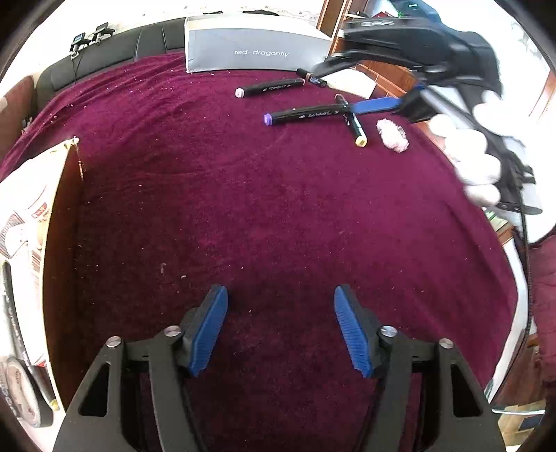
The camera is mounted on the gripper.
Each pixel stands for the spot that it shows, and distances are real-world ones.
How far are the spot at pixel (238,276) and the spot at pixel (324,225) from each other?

0.079 meters

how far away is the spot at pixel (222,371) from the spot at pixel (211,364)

0.008 meters

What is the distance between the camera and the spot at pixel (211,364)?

0.103 meters

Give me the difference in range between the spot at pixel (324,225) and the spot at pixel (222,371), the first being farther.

0.065 meters

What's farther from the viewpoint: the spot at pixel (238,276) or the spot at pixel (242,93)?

the spot at pixel (242,93)

